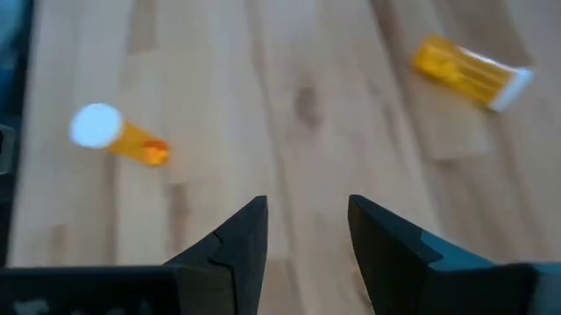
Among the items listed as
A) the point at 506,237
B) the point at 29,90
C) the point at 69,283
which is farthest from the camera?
the point at 29,90

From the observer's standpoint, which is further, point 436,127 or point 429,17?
point 429,17

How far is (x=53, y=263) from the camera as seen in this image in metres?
0.213

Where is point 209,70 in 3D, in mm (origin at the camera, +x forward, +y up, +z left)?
(232, 71, 62)

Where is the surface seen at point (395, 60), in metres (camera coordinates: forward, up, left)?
(0.206, 0.070, -0.080)

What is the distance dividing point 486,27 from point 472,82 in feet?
0.169

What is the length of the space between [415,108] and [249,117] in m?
0.118

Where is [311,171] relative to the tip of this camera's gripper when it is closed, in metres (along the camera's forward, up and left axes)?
(0.087, 0.008, -0.007)

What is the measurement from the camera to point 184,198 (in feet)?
0.682

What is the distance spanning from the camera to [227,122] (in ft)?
0.712

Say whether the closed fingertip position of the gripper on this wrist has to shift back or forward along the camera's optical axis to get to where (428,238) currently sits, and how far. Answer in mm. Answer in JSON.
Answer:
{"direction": "back", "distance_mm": 39}

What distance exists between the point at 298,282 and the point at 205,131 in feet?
0.418

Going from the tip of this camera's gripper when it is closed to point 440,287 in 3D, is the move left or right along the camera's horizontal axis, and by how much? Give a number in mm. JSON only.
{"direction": "right", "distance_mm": 19}

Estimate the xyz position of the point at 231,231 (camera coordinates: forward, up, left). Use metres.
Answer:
(0.075, -0.020, 0.014)

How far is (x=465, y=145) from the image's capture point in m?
0.183

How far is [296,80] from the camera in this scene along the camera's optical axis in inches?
8.48

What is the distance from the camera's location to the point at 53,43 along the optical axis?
27.3 cm

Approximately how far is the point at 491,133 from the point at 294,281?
0.159 meters

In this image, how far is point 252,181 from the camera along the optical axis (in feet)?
0.662

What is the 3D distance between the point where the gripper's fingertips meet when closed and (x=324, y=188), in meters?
0.084

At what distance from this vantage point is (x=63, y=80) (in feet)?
0.845

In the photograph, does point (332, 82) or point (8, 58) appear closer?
point (332, 82)

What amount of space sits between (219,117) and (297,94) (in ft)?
0.205

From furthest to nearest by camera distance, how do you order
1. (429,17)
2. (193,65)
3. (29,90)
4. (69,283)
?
(29,90)
(193,65)
(429,17)
(69,283)

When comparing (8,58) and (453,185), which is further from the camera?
(8,58)

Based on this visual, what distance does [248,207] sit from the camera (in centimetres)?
9.3

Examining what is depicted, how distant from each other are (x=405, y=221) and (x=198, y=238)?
0.156 m
